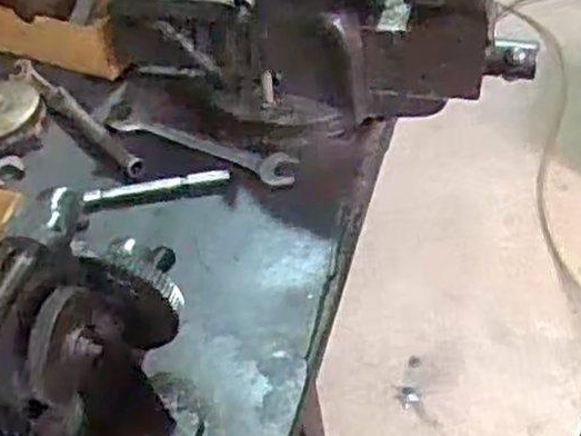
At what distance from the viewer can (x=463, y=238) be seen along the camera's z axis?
129.6cm

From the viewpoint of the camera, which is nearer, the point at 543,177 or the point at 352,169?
the point at 352,169

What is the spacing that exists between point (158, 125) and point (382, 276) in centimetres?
65.6

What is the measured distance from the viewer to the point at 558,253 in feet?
4.22

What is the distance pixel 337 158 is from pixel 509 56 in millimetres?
157

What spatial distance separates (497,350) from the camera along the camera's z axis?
3.904 feet

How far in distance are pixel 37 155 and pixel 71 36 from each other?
4.68 inches

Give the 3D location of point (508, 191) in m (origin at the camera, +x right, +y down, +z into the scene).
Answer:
(0.375, -0.045, 1.361)

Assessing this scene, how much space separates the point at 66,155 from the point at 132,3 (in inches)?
5.15

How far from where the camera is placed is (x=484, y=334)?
3.959ft

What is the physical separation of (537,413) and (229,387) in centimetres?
75.2

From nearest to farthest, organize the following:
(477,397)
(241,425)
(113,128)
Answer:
(241,425) → (113,128) → (477,397)

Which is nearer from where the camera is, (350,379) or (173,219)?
(173,219)

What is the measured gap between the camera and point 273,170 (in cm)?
62.6

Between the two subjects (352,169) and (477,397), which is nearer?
(352,169)

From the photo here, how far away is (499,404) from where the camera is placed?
1.14m

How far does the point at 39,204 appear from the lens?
361 millimetres

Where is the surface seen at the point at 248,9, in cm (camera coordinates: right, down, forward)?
(-3.1, -15.5, 59.3)

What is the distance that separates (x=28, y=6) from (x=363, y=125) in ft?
1.02

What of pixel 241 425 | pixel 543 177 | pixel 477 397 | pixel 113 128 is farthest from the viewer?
pixel 543 177

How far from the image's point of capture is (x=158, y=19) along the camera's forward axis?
61.2cm

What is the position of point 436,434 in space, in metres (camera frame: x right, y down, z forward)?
(0.201, 0.295, 1.113)

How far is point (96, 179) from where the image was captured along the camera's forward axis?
0.63 m
